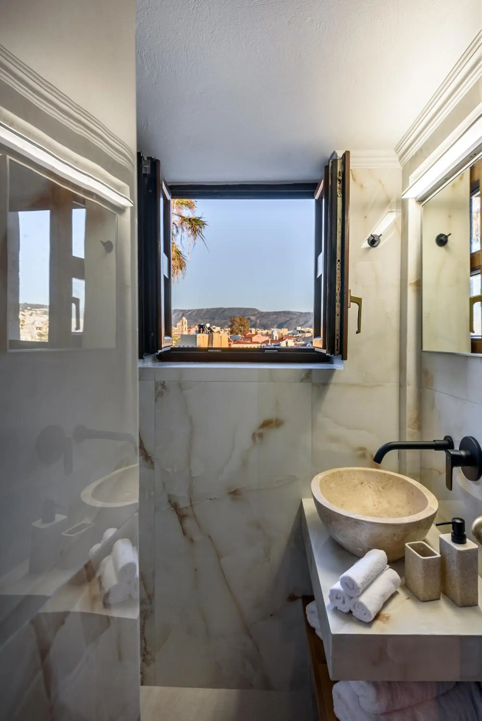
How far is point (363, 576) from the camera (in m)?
1.104
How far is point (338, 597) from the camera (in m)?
1.092
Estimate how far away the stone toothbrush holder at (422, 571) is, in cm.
110.7
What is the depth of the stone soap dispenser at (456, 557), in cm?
108.3
